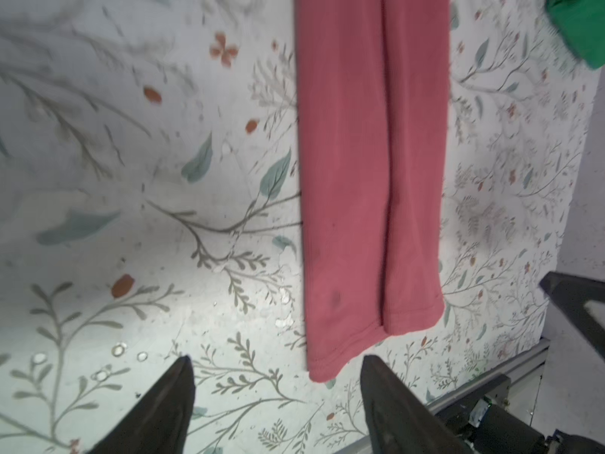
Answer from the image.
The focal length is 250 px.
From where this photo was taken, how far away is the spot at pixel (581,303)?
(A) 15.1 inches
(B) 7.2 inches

(B)

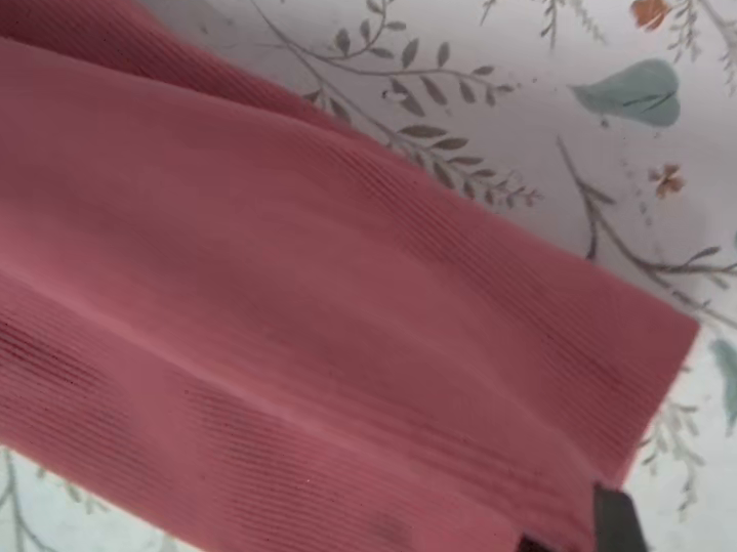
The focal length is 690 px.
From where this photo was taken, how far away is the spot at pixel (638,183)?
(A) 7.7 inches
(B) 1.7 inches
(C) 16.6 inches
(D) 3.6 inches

(A)

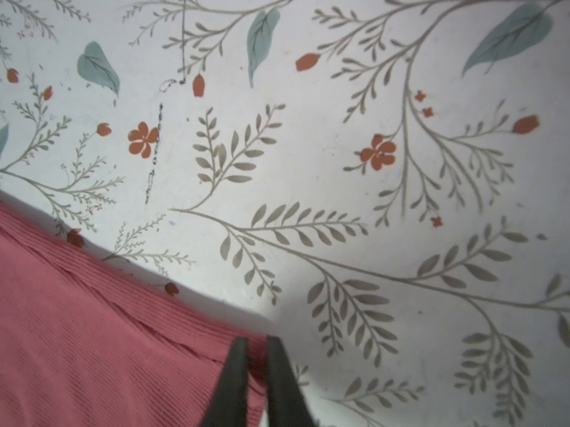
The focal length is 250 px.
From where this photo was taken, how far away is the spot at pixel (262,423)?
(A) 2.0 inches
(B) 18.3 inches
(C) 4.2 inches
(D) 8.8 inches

(C)

